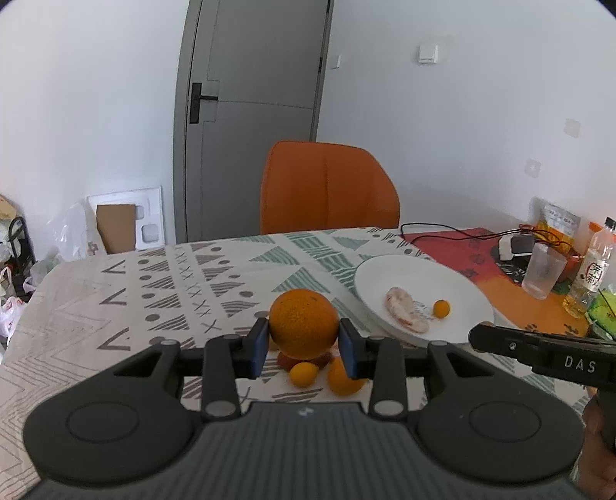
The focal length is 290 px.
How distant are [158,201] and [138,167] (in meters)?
0.234

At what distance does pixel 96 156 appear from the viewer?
117.6 centimetres

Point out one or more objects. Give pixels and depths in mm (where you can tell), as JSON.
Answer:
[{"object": "plate", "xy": [404, 273], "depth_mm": 429}, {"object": "bottle", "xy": [589, 277]}, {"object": "orange chair", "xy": [327, 189], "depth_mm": 863}, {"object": "red-orange mat", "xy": [481, 254], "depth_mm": 622}, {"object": "reddish fruit", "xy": [287, 362]}, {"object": "clear cup", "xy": [543, 271]}]

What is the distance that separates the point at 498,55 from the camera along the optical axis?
629 millimetres

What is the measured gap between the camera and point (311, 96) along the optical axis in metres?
1.606

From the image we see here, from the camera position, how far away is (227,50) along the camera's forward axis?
124.0 cm

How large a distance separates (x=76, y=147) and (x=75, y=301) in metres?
1.379

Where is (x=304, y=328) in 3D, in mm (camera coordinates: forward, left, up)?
(137, 0, -35)

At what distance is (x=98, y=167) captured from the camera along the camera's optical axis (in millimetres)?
1210

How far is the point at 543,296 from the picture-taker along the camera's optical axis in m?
0.448

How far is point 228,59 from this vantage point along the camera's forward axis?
1271 millimetres

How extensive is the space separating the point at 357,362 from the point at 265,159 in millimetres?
1714

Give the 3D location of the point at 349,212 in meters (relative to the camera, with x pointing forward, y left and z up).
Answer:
(0.892, -0.140, 0.140)

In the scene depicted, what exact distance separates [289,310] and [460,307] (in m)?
0.333

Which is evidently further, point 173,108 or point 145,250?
point 173,108

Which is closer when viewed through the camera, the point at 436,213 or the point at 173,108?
the point at 436,213

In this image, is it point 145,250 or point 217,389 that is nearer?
point 217,389

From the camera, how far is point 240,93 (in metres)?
1.407
